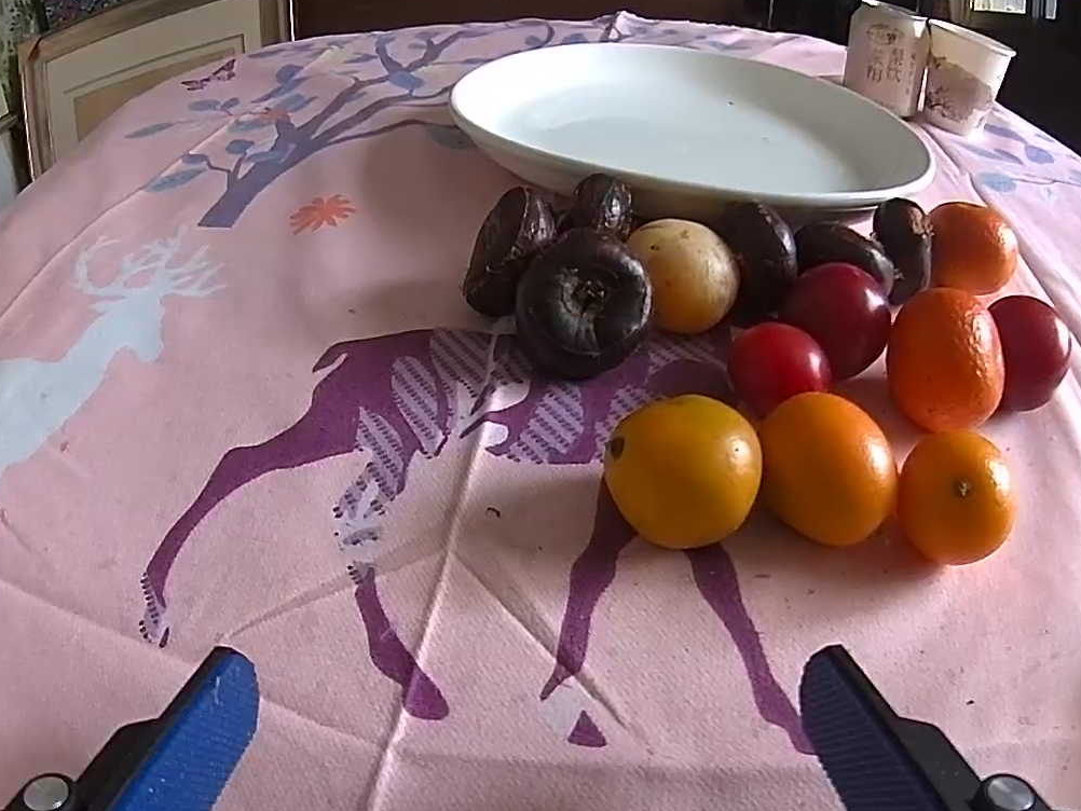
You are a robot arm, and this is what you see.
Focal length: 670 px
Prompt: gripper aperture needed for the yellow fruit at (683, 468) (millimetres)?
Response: 36 mm.

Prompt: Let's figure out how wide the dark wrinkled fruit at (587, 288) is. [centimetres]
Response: 4.5 cm.

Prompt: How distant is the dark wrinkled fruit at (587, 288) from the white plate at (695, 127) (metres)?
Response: 0.223 m.

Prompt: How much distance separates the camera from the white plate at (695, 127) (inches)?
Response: 13.5 in.

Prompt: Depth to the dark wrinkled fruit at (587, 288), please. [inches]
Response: 7.6 in.

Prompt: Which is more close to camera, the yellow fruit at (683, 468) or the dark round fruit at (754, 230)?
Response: The yellow fruit.

